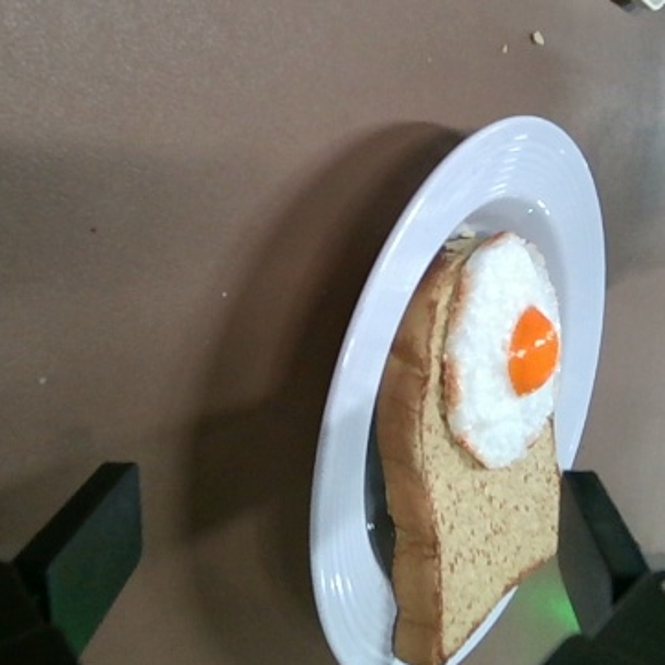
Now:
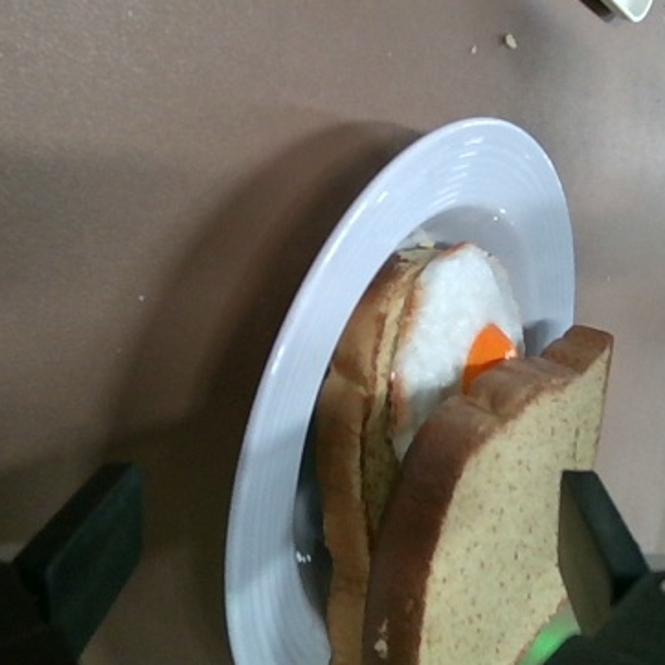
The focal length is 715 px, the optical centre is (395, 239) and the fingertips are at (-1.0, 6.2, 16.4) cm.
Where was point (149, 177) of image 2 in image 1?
[228, 186]
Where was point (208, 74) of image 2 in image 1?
[274, 90]
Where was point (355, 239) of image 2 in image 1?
[412, 235]
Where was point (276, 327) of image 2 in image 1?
[347, 316]
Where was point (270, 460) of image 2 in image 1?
[345, 434]
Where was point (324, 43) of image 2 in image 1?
[373, 54]
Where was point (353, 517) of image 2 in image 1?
[414, 486]
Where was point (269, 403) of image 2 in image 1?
[344, 383]
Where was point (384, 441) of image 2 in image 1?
[440, 417]
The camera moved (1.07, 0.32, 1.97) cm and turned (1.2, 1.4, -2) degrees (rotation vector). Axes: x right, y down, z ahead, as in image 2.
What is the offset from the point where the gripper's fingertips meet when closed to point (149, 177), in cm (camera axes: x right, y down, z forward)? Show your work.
Match in image 1: (228, 186)
Lens distortion: small
With the camera's turn undone = (228, 186) rotated by (-1.2, -1.4, 2) degrees = (211, 195)
Disparity in x = 211 - 149 = 62 px
Pixels from centre = 211 - 395 = -184 px
Depth = (focal length · move right - pixels from centre · move ahead) / disparity = (715 · 1.07 - (-184) · 1.97) / 62 = (765.05 - (-362.48)) / 62 = 1127.53 / 62 = 18.2 cm
Right of the camera = (x - centre x) · depth / focal length = (149 - 395) · 18.2 / 715 = -6.3 cm
Down from the camera = (y - centre y) · depth / focal length = (177 - 239) · 18.2 / 715 = -1.6 cm
Offset = (right, down, depth) - fingertips = (-6.3, -1.6, 18.2) - (-1.0, 6.2, 16.4) = (-5.3, -7.8, 1.8) cm
Would the fingertips close on that exact spot? no
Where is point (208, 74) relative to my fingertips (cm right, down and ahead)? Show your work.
Match in image 1: (274, 90)
Lens distortion: small
With the camera's turn undone = (274, 90) rotated by (-1.2, -1.4, 2) degrees = (262, 101)
Disparity in x = 262 - 208 = 54 px
Pixels from centre = 262 - 395 = -133 px
Depth = (focal length · move right - pixels from centre · move ahead) / disparity = (715 · 1.07 - (-133) · 1.97) / 54 = (765.05 - (-262.01)) / 54 = 1027.06 / 54 = 19.0 cm
Right of the camera = (x - centre x) · depth / focal length = (208 - 395) · 19.0 / 715 = -5.0 cm
Down from the camera = (y - centre y) · depth / focal length = (74 - 239) · 19.0 / 715 = -4.4 cm
Offset = (right, down, depth) - fingertips = (-5.0, -4.4, 19.0) - (-1.0, 6.2, 16.4) = (-4.0, -10.6, 2.6) cm
Would the fingertips close on that exact spot? no
